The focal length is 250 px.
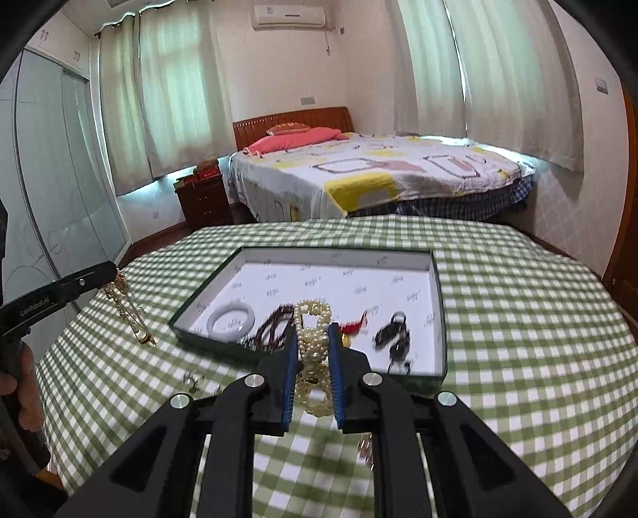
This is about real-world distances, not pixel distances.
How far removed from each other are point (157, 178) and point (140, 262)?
6.364ft

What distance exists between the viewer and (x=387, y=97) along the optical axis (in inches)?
72.15

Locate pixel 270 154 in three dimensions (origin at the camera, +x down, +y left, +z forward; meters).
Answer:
(-0.979, 0.332, 1.810)

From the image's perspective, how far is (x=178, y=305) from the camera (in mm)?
375

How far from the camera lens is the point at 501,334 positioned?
22.0 cm

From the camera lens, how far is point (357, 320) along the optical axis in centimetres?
28.8

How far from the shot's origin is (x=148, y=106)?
1512mm

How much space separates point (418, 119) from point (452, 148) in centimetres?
60.5

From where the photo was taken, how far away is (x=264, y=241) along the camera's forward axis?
0.519m

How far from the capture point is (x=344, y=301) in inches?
12.65

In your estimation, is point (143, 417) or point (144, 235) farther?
point (144, 235)

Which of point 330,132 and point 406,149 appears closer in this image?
point 406,149

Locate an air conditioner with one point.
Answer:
(293, 15)

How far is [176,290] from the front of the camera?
41.2cm

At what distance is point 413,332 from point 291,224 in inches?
15.95

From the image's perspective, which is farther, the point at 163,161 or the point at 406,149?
the point at 163,161

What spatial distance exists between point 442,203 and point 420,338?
2.208 feet

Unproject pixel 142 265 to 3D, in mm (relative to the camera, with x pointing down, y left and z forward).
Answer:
(-22, 456, 547)
